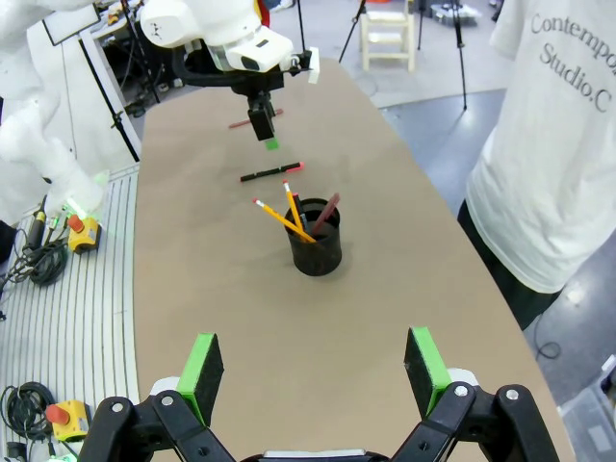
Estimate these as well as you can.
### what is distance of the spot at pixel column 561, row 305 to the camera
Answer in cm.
133.5

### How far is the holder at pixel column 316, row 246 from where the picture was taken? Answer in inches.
19.9

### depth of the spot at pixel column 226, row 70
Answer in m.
0.483

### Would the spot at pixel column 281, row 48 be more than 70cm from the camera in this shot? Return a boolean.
false

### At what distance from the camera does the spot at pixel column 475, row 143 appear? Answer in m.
2.044

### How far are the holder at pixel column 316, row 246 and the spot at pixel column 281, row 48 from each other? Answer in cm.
29.1

